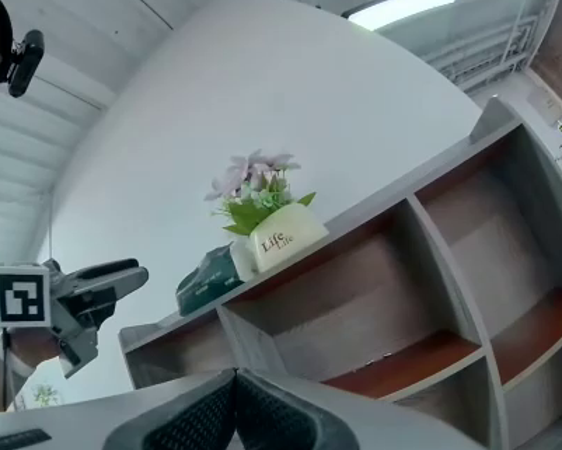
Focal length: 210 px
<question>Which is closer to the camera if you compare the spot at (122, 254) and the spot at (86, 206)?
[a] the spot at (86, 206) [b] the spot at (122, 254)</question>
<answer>[b] the spot at (122, 254)</answer>
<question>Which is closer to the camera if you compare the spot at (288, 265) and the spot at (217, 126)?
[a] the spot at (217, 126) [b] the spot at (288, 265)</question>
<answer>[b] the spot at (288, 265)</answer>
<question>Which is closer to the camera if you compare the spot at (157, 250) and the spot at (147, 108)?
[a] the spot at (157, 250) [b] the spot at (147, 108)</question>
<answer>[a] the spot at (157, 250)</answer>
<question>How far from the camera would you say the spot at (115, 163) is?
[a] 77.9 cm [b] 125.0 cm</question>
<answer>[a] 77.9 cm</answer>
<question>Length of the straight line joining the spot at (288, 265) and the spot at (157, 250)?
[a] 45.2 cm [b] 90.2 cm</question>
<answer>[a] 45.2 cm</answer>
